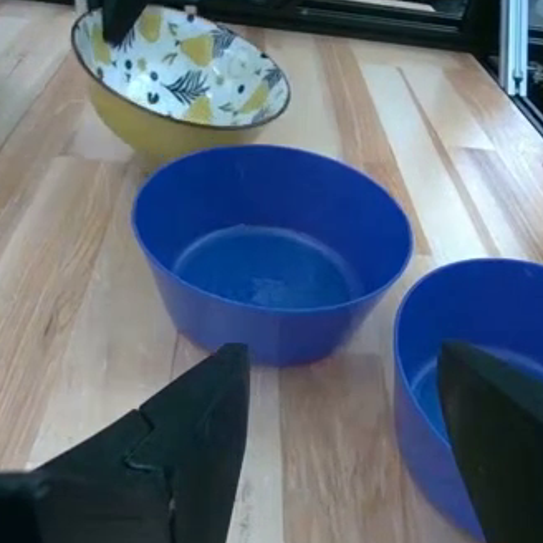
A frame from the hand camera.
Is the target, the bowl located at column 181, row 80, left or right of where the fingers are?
Left
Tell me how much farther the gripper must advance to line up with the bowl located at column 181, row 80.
27.3 centimeters
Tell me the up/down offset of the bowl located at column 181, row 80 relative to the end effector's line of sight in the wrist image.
Up by 5.6 centimeters
